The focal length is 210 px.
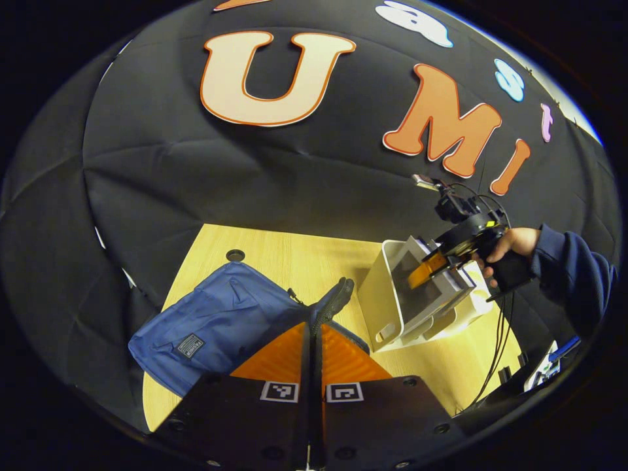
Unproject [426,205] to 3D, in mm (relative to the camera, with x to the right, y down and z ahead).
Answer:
(384, -118, 634)

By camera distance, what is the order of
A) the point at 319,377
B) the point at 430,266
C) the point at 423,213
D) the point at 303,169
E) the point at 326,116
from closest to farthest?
the point at 319,377 → the point at 430,266 → the point at 326,116 → the point at 303,169 → the point at 423,213

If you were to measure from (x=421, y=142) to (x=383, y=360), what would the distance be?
0.615 meters

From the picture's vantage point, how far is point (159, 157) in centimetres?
40.4

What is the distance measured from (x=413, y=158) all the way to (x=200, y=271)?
0.680m

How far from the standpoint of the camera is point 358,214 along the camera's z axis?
2.151 ft

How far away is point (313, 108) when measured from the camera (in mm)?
383

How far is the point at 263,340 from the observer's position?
11.75 inches

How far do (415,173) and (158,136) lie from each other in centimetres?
70.1

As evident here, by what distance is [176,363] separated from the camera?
20.0cm

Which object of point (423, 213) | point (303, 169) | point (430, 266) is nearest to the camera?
point (430, 266)

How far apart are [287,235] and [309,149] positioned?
1.119ft

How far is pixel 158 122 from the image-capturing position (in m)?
0.326

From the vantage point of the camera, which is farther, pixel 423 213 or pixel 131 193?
pixel 423 213

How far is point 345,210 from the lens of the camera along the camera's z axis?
643 mm

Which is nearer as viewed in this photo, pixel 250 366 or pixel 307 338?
pixel 250 366

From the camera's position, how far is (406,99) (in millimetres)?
359

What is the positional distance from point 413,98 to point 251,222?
24.69 inches

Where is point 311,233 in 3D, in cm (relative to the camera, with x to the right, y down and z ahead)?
(-1.0, -0.9, 71.5)

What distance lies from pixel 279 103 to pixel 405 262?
0.490m

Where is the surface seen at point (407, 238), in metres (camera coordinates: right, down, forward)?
(0.365, 0.011, 0.763)

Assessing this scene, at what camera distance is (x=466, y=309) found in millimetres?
408

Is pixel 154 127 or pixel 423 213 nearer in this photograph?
pixel 154 127
